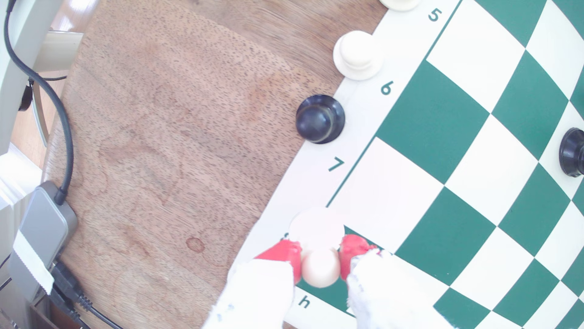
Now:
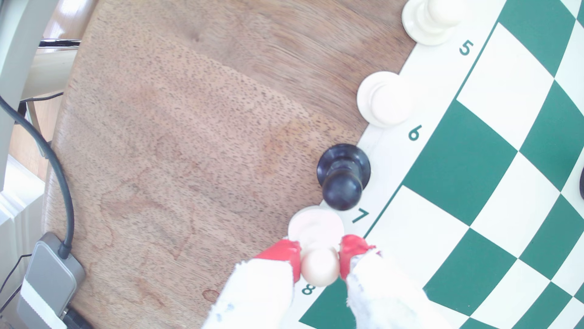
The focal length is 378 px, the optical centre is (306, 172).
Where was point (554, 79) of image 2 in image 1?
[525, 49]
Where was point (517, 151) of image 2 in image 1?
[489, 113]
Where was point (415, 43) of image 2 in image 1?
[387, 9]
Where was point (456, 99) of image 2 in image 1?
[426, 59]
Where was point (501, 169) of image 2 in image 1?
[473, 129]
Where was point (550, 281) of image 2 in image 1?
[534, 257]
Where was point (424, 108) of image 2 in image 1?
[395, 66]
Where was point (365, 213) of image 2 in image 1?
[340, 162]
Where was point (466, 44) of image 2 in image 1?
[435, 11]
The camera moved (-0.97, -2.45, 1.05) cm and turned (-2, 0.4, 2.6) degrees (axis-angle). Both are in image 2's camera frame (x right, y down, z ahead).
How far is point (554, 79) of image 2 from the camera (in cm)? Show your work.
Same point in image 1: (525, 49)
Lens distortion: too large to triangulate
Depth by eye ≈ 11.8 cm
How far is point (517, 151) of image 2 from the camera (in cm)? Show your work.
Same point in image 1: (489, 113)
Lens distortion: too large to triangulate
Depth by eye ≈ 12.8 cm
